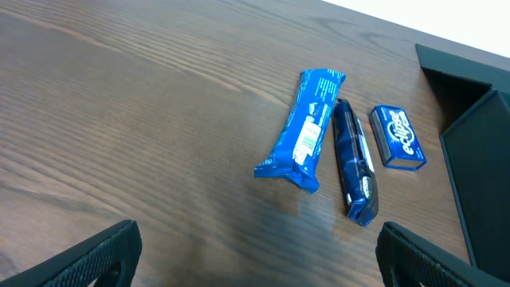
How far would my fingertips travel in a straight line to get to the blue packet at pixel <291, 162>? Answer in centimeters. 12.6 cm
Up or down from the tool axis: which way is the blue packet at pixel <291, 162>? down
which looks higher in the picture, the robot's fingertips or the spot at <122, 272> the robot's fingertips
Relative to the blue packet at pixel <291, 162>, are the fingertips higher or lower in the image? lower
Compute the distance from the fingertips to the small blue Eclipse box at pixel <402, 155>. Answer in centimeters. 22.8 cm
